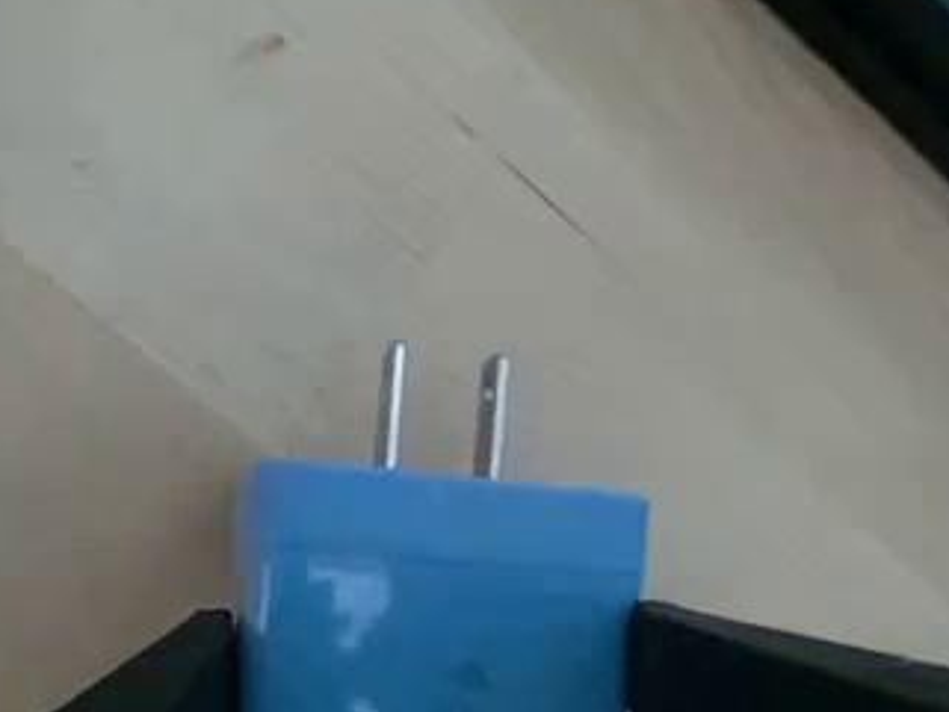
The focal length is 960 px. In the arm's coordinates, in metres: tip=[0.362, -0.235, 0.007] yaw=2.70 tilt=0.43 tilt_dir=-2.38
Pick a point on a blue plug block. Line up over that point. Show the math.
Blue plug block: pixel (430, 704)
Where the gripper would land: (441, 652)
Gap right in the image ≈ -0.004 m
Gap up in the image ≈ -0.004 m
Image right, in the arm's axes = (cos(yaw), sin(yaw)) = (cos(2.70), sin(2.70)) = (-0.904, 0.427)
Image up, in the arm's axes = (-sin(yaw), cos(yaw)) = (-0.427, -0.904)
Move = gap right × image right + gap up × image up = -0.004 × (-0.904, 0.427) + (-0.004) × (-0.427, -0.904) = (0.005, 0.002) m
Target = tip + move = (0.362, -0.235) + (0.005, 0.002) = (0.367, -0.233) m
Length of the move = √(0.005² + 0.002²) = 0.005 m
Lined up to begin with (within 0.02 m)? 0.005 < 0.02, so yes
